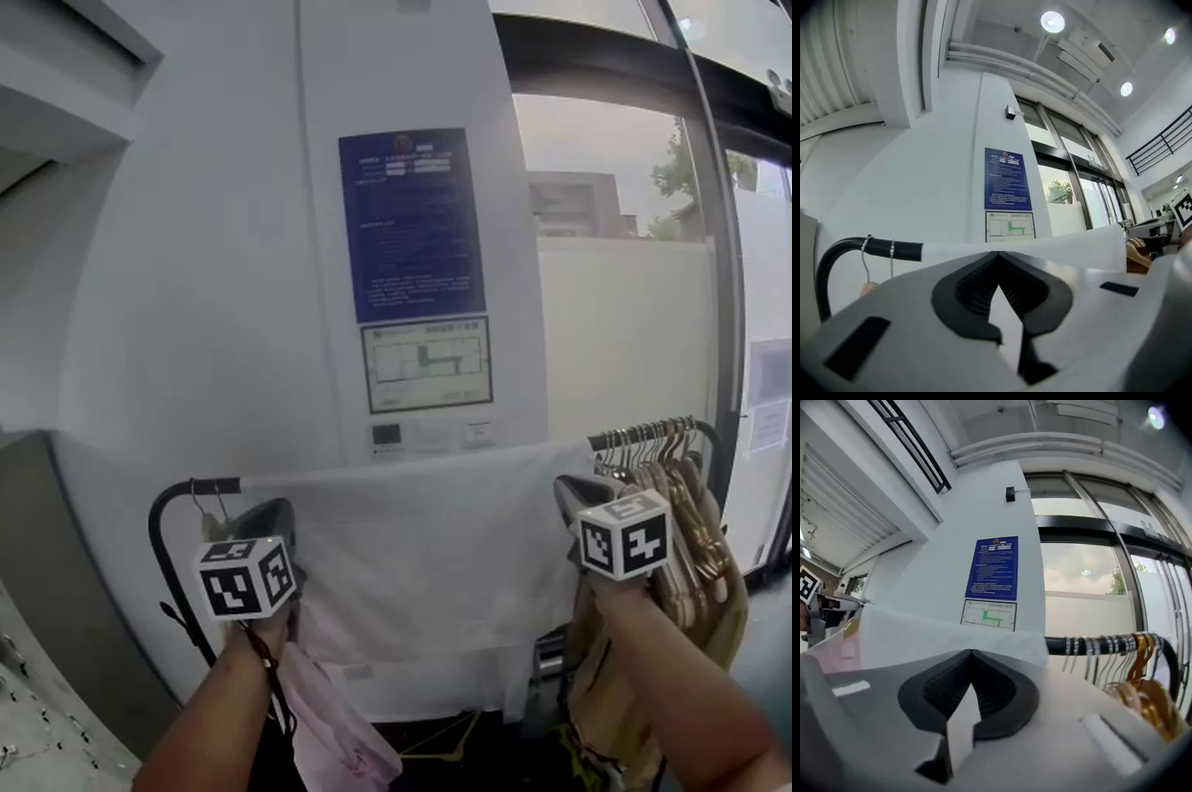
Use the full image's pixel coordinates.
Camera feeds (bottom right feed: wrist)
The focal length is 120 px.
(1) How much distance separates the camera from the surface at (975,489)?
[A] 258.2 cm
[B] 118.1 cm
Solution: [B]
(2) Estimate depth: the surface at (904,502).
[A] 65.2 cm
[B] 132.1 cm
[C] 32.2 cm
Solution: [A]
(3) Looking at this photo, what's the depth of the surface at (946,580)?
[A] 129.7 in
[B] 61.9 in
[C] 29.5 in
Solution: [C]
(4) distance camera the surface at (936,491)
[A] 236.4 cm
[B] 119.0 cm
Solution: [B]
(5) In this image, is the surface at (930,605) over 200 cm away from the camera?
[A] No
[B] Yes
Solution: [A]
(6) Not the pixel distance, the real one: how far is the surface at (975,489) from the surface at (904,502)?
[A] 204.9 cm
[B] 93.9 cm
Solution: [B]
